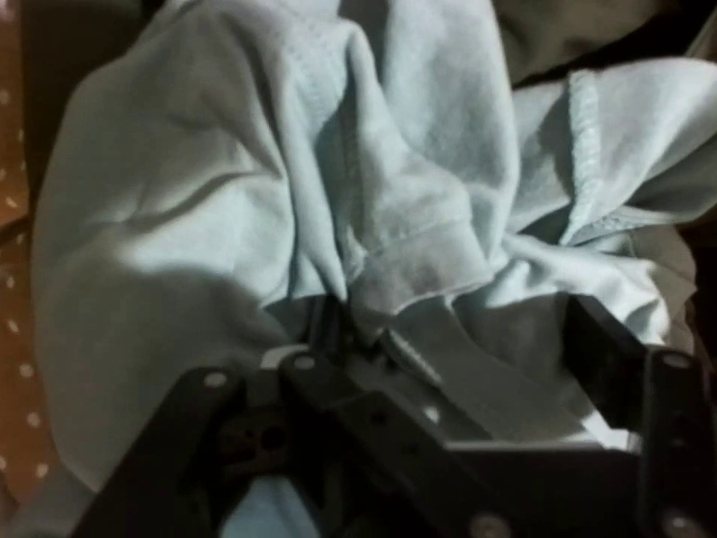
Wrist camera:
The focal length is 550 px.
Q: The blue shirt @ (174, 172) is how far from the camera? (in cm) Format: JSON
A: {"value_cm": 14.3}
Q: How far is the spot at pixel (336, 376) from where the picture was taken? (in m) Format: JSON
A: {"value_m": 0.116}
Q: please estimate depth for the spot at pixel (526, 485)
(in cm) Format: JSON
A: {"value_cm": 8.7}
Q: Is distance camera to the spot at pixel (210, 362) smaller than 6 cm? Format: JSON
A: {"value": false}
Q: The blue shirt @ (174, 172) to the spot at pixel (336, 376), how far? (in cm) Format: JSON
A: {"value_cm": 7.0}
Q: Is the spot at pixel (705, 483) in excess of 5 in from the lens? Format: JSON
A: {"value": false}
